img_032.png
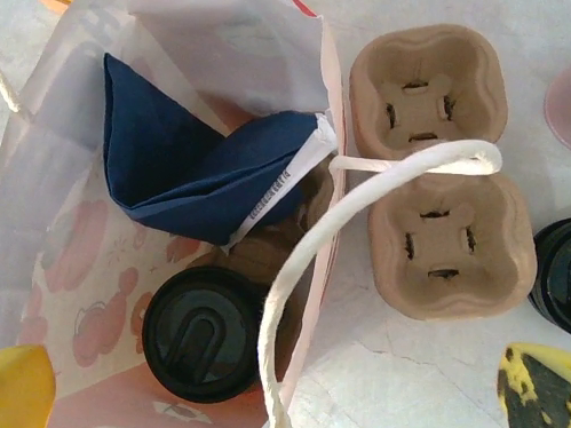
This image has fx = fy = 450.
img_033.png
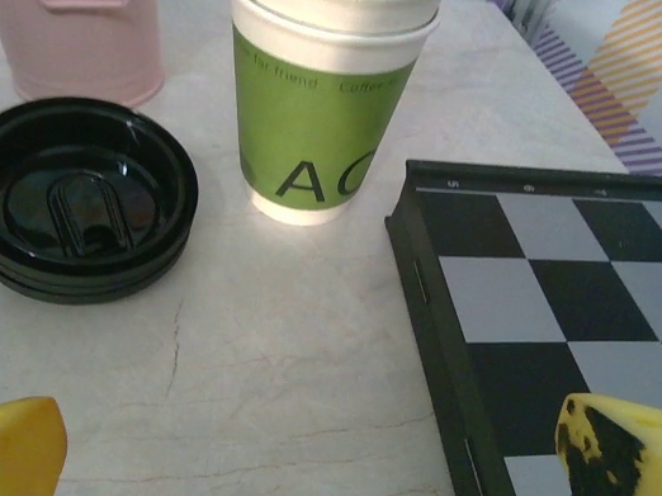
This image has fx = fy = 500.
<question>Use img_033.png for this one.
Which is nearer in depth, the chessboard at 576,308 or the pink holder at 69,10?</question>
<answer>chessboard</answer>
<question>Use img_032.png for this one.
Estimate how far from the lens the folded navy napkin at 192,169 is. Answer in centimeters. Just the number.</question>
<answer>25.9</answer>
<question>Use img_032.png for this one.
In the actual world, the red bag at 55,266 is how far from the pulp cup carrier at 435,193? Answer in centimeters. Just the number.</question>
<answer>25.1</answer>
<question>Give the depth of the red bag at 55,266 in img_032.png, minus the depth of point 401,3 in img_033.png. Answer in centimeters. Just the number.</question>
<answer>6.0</answer>
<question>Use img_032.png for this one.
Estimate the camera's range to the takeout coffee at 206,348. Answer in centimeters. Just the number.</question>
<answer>29.0</answer>
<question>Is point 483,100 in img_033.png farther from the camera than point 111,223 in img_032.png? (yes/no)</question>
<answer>yes</answer>
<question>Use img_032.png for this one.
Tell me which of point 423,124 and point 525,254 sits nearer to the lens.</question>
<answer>point 525,254</answer>
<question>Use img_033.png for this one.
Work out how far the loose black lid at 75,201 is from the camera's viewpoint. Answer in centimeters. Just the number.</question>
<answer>20.6</answer>
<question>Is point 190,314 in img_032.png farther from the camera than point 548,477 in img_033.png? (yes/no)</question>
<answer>yes</answer>
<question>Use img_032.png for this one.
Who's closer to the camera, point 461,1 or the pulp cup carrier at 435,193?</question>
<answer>pulp cup carrier at 435,193</answer>
